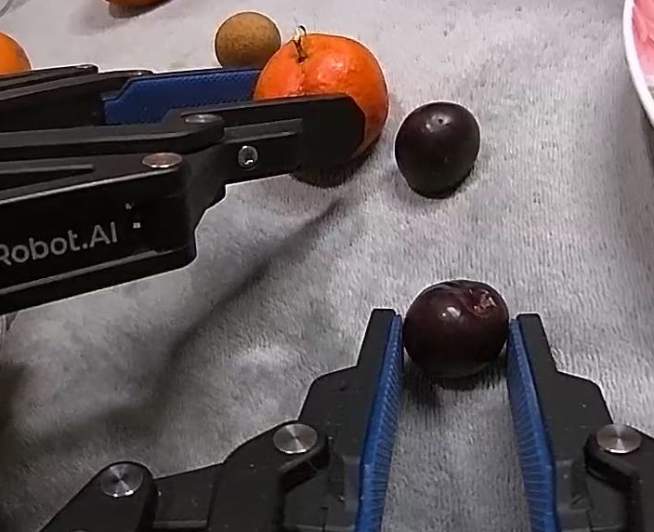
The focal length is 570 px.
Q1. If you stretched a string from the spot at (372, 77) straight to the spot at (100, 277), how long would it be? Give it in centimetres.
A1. 9.9 centimetres

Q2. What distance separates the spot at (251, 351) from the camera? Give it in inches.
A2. 5.9 inches

